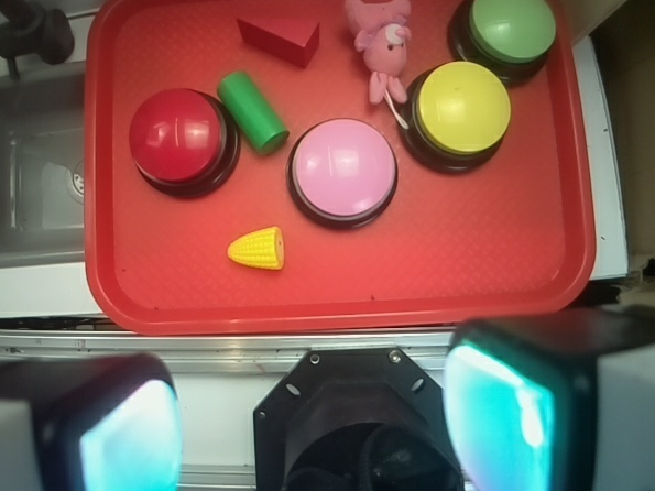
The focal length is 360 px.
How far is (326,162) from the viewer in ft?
0.885

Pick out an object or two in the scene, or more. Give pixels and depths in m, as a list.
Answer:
- red-topped button (182, 141): 0.260 m
- small yellow toy corn cob (259, 248): 0.269 m
- green-topped button (510, 28): 0.277 m
- grey sink (34, 175): 0.299 m
- soft pink plush toy (381, 41): 0.274 m
- red tray (336, 297): 0.295 m

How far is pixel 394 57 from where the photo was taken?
27.6 cm

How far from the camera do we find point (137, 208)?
294 millimetres

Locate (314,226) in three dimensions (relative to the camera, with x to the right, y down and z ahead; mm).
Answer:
(-11, -16, 297)

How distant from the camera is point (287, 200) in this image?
29.8 cm

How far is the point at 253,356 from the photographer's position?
0.939 ft

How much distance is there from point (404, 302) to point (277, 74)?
21.8 cm

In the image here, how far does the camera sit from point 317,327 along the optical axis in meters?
0.285

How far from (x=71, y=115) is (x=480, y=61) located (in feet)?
1.164

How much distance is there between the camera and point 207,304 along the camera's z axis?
0.959 ft

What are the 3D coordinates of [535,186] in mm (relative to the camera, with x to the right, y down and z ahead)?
(175, -49, 302)

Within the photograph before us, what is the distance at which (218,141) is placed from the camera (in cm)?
26.7

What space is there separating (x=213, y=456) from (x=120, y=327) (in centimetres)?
13.0

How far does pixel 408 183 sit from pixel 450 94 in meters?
0.074
